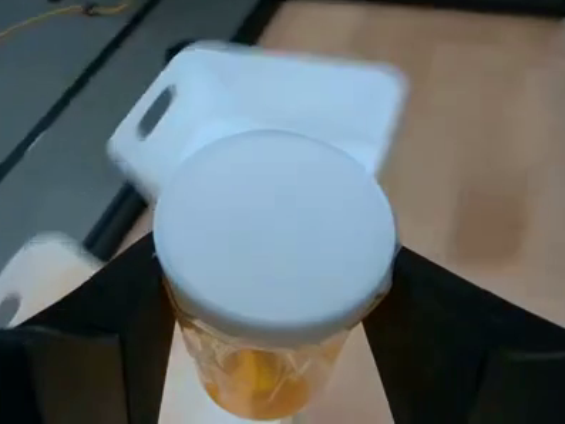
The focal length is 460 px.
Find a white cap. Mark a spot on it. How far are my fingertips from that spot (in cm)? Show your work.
Where the fingertips would meet: at (275, 253), depth ≈ 11.0 cm
White cap: at (275, 231), depth ≈ 8.4 cm
Ahead = object depth − fingertip depth = 8.4 − 11.0 = -2.6 cm
Right of the fingertips ≈ -0.2 cm
Down from the fingertips ≈ -0.9 cm
Distance = √(ahead² + right² + down²) = √((-2.6)² + (-0.2)² + (-0.9)²) = 2.8 cm
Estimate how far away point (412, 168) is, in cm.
38.0
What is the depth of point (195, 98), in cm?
42.2
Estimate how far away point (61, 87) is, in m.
2.016
